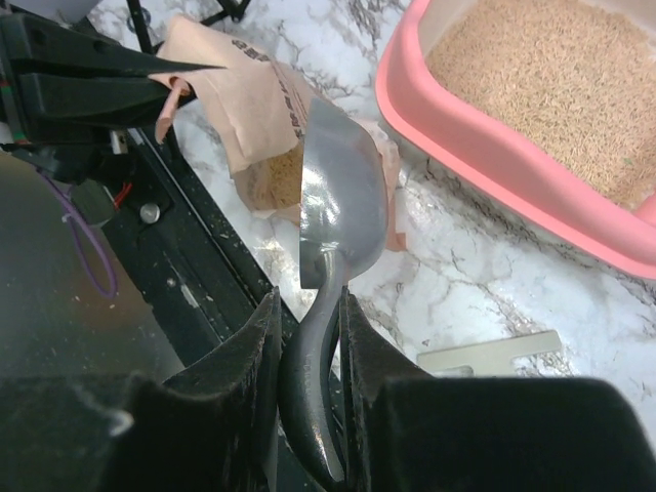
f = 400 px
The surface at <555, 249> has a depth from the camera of forty-four centimetres.
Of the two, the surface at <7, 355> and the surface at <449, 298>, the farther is the surface at <7, 355>.
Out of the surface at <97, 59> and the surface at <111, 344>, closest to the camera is the surface at <97, 59>.
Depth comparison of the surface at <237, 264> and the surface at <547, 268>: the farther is the surface at <237, 264>.
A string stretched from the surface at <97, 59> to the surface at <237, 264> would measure thirty-two centimetres.
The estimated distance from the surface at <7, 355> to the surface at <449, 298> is sixty-four centimetres.
